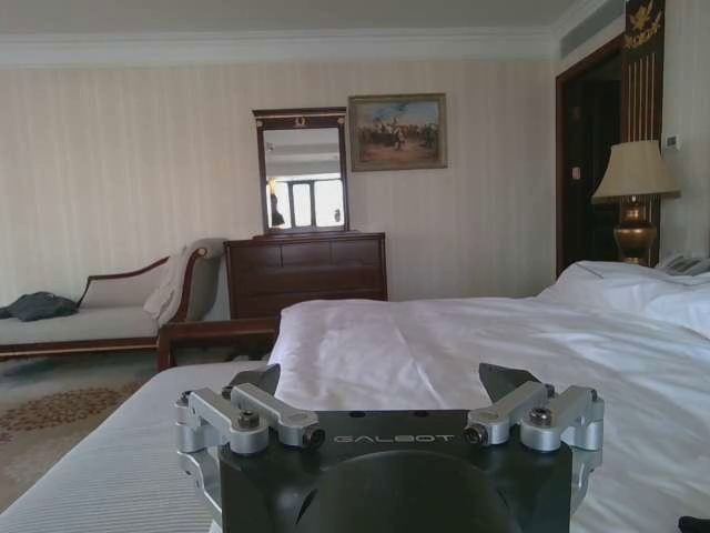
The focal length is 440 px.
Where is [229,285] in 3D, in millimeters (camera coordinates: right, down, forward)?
(-925, 93, 3158)

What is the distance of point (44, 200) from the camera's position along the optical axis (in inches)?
134.82

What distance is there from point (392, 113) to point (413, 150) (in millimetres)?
343

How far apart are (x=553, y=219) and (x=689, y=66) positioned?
157.4 cm

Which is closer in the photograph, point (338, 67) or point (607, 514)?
point (607, 514)

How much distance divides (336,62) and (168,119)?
1418mm

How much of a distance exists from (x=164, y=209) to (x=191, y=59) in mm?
1195

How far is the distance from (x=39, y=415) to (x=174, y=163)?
2026mm

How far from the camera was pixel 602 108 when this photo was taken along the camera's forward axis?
137.33 inches

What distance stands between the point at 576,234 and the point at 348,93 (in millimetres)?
2206

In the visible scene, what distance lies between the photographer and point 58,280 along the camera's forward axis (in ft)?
11.430

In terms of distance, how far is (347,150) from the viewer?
11.760ft

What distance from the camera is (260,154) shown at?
3.482 m

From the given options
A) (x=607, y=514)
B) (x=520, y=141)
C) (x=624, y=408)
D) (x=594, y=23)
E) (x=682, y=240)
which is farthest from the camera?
(x=520, y=141)

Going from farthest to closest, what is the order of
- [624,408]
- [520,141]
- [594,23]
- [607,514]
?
[520,141] > [594,23] > [624,408] > [607,514]

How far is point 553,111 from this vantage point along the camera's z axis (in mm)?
3699

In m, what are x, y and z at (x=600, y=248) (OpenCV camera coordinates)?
(1.989, -0.204, 3.561)

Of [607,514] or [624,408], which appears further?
[624,408]

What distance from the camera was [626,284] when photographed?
1358 millimetres

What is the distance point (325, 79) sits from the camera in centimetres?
352.2

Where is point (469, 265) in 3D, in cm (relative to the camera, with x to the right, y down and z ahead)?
(96.8, -6.1, 377.2)

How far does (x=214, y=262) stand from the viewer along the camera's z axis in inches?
128.23

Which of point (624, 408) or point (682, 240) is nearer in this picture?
point (624, 408)
